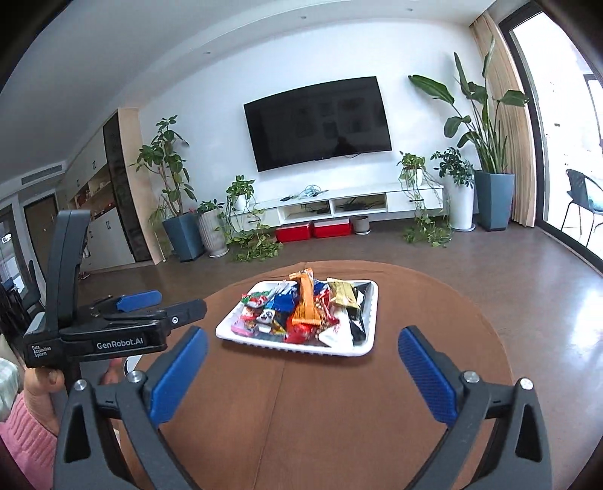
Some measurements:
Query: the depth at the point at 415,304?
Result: 405 mm
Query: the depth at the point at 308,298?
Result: 351 mm
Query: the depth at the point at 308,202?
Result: 2004 mm
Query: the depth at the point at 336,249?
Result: 1936 mm
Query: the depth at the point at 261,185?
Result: 2289 mm
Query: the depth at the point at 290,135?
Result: 2009 mm
